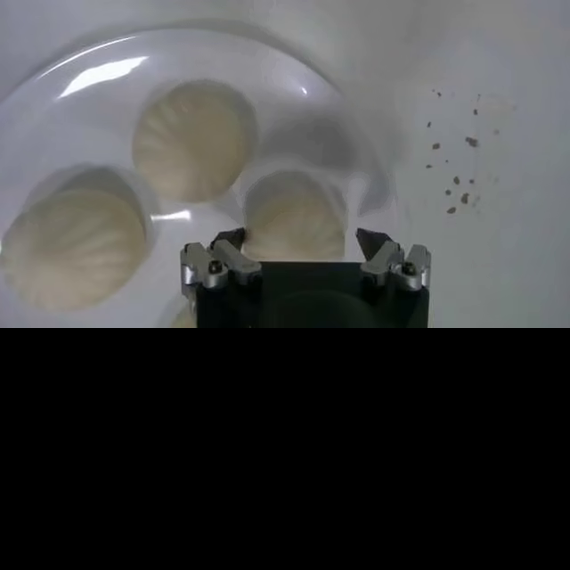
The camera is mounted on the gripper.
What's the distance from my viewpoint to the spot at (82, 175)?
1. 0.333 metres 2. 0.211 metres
2

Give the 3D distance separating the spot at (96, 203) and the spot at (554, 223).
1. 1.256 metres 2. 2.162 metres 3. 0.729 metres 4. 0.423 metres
4

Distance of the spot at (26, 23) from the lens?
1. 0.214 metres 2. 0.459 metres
1

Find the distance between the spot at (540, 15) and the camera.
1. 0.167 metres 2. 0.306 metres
2

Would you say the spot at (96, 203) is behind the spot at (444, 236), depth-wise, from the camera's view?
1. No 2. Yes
1

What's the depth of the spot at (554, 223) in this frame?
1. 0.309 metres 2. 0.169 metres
1

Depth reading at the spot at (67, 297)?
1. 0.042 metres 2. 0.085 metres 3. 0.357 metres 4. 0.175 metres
4

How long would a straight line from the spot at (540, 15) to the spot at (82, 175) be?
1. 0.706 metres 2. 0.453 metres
2

